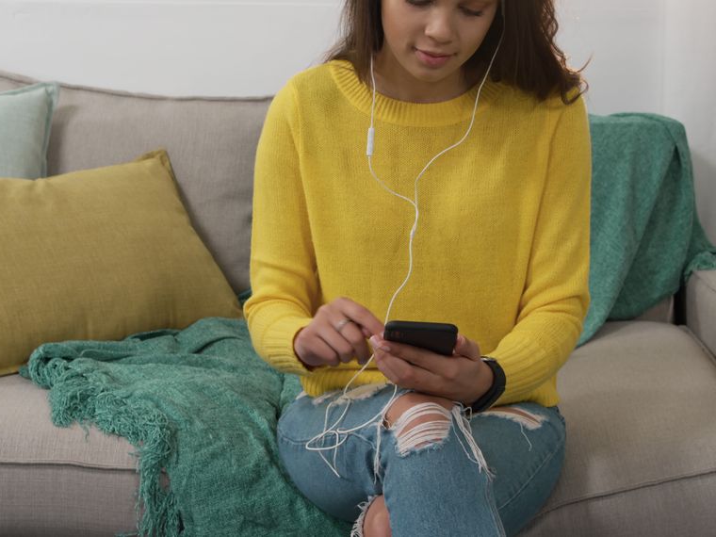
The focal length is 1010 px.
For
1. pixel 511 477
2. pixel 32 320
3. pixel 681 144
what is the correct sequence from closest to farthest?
pixel 511 477 → pixel 32 320 → pixel 681 144

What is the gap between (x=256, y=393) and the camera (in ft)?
5.11

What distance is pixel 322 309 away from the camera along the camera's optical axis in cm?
123

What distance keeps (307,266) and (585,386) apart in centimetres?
53

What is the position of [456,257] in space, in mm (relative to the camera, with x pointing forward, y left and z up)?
(1379, -135, 15)

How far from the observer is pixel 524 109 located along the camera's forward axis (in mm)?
1418

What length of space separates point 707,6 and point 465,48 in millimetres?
1060

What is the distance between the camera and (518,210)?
1398 millimetres

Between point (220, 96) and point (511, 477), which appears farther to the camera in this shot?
point (220, 96)

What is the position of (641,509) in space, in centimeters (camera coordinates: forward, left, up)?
(135, -38, -33)

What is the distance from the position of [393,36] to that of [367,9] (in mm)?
84

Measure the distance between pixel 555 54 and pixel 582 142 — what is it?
13 centimetres

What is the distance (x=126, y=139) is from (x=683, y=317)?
4.02 feet

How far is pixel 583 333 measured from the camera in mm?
1932

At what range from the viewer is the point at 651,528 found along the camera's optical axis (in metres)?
1.35

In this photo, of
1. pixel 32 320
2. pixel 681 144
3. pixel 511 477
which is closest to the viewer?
pixel 511 477

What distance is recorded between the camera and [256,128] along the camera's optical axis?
2093 millimetres

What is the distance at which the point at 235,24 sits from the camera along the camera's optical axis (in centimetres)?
236

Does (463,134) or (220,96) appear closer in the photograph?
(463,134)

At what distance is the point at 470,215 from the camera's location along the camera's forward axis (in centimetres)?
138

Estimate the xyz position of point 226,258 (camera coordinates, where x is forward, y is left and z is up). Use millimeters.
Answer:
(2066, 268, 20)

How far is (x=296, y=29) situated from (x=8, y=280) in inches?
38.0
